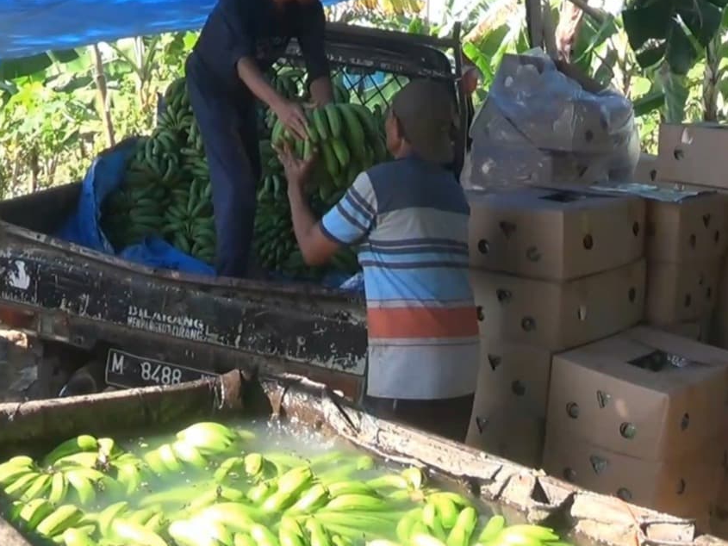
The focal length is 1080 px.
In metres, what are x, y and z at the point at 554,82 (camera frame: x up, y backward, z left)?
(0.94, -5.31, -0.93)

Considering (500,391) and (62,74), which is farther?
(62,74)

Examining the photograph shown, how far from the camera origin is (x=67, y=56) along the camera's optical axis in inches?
359

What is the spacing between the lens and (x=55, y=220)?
5380 millimetres

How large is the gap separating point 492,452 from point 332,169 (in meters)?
1.24

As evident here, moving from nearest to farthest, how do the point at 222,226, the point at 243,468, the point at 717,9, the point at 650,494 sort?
1. the point at 243,468
2. the point at 650,494
3. the point at 222,226
4. the point at 717,9

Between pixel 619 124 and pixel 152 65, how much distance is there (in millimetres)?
6812

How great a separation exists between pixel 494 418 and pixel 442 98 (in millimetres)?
1334

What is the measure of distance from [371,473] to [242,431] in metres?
0.44

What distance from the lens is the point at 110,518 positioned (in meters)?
2.36

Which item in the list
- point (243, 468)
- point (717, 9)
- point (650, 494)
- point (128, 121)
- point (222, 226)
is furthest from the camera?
point (128, 121)

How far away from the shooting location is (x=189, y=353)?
431 centimetres

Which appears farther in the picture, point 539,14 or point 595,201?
point 539,14

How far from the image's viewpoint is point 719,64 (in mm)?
8635

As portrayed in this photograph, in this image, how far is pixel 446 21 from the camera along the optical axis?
12533 millimetres

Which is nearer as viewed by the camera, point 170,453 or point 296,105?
point 170,453

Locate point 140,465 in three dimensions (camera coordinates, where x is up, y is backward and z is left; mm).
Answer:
(-469, -2639, 543)

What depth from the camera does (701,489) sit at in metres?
4.01

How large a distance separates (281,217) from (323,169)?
3.80 ft

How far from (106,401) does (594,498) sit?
1.27 m

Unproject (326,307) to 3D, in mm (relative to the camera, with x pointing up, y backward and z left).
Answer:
(-132, -4095, 143)

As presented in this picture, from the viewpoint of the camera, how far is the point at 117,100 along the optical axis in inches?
454

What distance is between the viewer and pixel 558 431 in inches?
155
